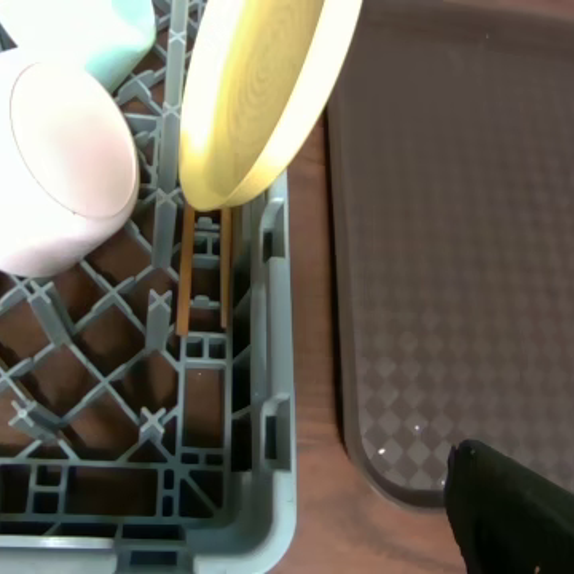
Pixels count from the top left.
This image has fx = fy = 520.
tip-to-yellow plate near <271, 42> offset: Right: 31 millimetres, up: 68 millimetres, forward: 254 millimetres
